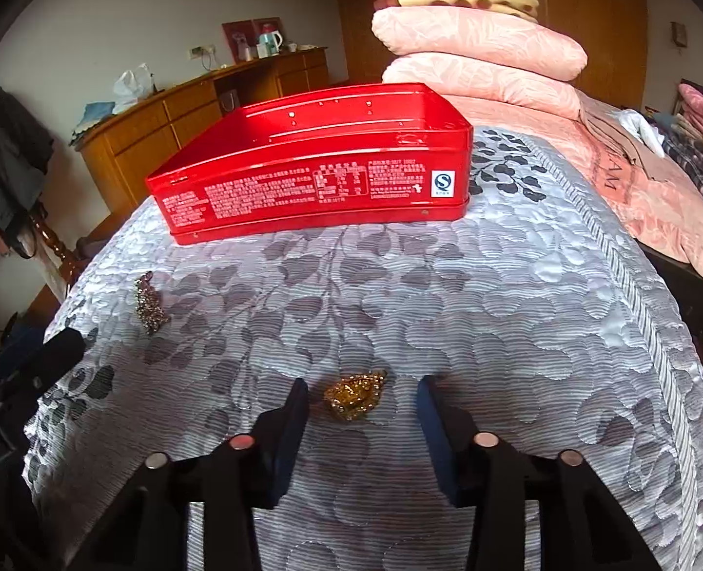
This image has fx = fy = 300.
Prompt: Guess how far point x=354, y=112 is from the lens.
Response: 34.8 centimeters

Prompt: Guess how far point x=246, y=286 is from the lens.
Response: 18.4 centimeters

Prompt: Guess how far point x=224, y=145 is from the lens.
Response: 30.6 centimeters

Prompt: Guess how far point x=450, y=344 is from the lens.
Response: 13.5 centimeters

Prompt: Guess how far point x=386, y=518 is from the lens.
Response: 8.5 centimeters

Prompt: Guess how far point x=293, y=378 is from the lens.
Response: 13.4 centimeters

